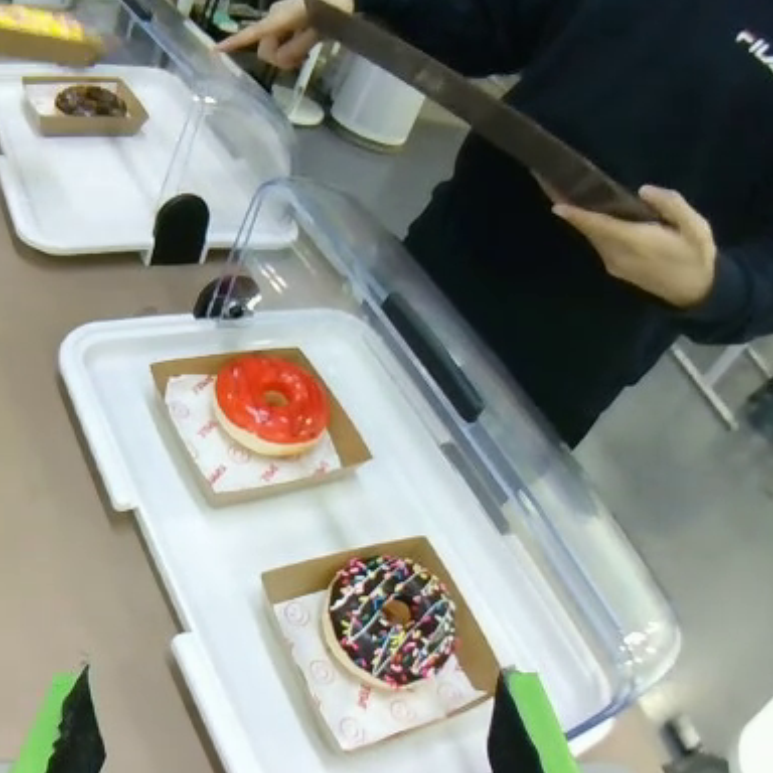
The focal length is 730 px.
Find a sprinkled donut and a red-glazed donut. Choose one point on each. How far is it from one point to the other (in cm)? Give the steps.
Sprinkled donut: pixel (391, 612), depth ≈ 47.4 cm
Red-glazed donut: pixel (270, 405), depth ≈ 57.0 cm
Offset across the image ≈ 16.8 cm
Depth offset = 57.0 − 47.4 = 9.6 cm
Total distance = √(offset across the image² + depth offset²) = √(16.8² + 9.6²) = 19.3 cm
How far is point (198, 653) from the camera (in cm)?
43.1
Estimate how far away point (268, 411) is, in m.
0.563
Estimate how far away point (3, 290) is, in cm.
60.2
